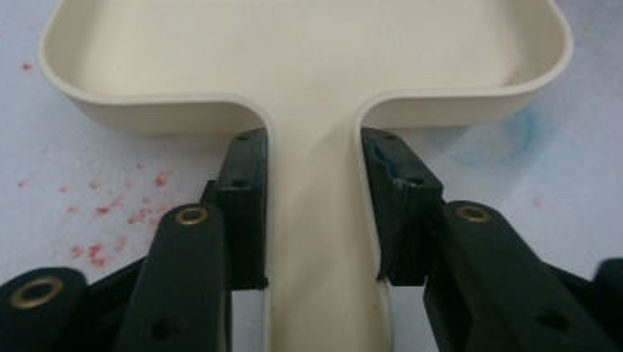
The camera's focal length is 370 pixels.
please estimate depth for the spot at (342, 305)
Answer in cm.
9 centimetres.

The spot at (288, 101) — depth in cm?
13 centimetres.

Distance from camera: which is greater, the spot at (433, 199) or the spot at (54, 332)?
The spot at (433, 199).

